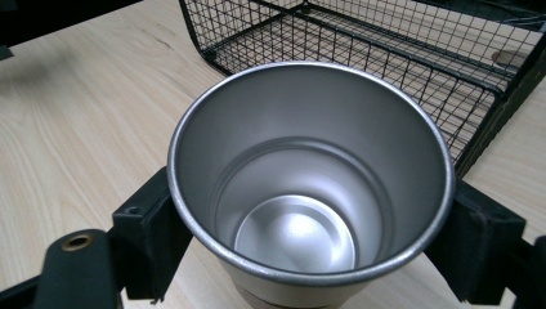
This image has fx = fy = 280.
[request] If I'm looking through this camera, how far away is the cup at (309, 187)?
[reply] about 12.2 cm
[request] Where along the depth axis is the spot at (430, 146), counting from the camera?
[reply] about 7.3 cm
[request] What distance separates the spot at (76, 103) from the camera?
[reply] about 32.3 cm
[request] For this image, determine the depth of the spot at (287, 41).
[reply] about 38.2 cm
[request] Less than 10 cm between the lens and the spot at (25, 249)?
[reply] no
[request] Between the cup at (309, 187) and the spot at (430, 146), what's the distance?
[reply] about 5.8 cm
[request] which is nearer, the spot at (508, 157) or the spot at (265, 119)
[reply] the spot at (265, 119)
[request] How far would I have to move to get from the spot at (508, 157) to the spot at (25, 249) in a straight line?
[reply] about 38.8 cm
